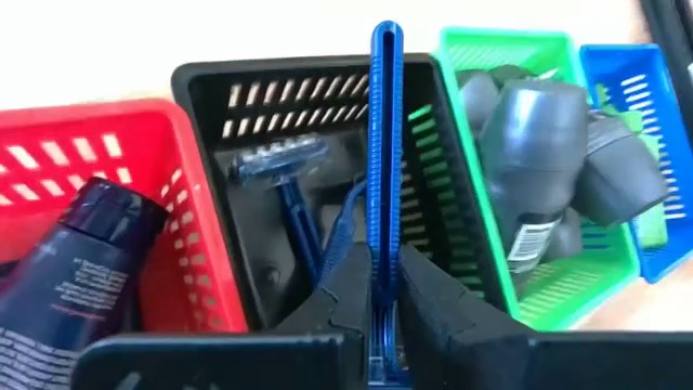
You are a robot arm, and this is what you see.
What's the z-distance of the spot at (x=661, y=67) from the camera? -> 265 mm
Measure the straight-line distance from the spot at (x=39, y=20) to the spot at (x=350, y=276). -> 169 mm
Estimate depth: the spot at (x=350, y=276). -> 82 mm
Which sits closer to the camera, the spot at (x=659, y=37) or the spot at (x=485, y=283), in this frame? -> the spot at (x=485, y=283)
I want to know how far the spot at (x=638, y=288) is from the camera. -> 341 mm
